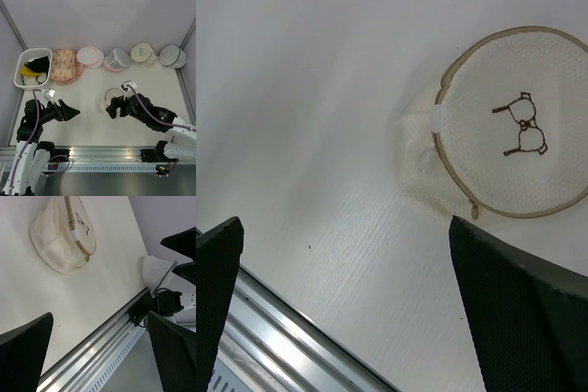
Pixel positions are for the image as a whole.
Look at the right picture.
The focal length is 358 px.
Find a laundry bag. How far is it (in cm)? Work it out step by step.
Location: (551, 82)
Edges: (446, 68), (579, 200)
Size in pixels = sqrt((579 - 446)^2 + (200 - 68)^2) = 187 px
Real size: about 16.3 cm
Distance = focal length * real size / size in pixels = 358 * 16.3 / 187 = 31.2 cm
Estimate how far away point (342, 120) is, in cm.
42.6
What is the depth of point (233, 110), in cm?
48.2
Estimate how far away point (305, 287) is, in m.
0.399
